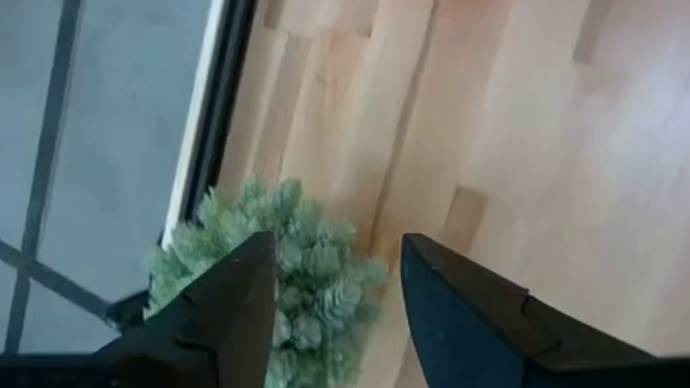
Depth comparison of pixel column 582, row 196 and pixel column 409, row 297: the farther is pixel column 582, row 196.
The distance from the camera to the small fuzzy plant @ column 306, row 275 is 0.281 m.
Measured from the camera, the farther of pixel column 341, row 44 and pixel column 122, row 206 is pixel column 122, row 206.
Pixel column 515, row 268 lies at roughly 0.346 m from the camera.
